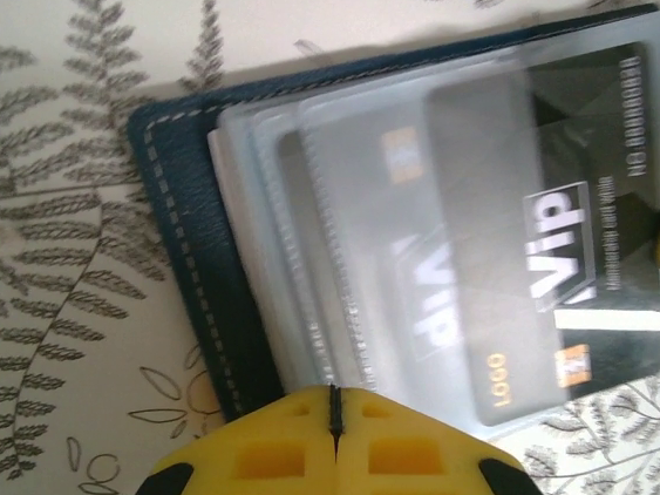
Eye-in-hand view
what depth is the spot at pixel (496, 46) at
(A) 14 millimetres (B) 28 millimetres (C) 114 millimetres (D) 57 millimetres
C
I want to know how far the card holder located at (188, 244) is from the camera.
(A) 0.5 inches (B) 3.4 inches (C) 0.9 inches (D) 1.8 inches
B
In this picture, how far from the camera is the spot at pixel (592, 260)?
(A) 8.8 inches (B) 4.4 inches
B
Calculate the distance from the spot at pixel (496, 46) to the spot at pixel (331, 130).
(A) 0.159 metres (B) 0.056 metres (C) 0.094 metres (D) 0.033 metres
B
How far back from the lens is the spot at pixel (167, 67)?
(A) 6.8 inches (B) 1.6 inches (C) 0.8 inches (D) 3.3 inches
D
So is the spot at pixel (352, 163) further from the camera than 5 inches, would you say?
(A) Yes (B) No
B
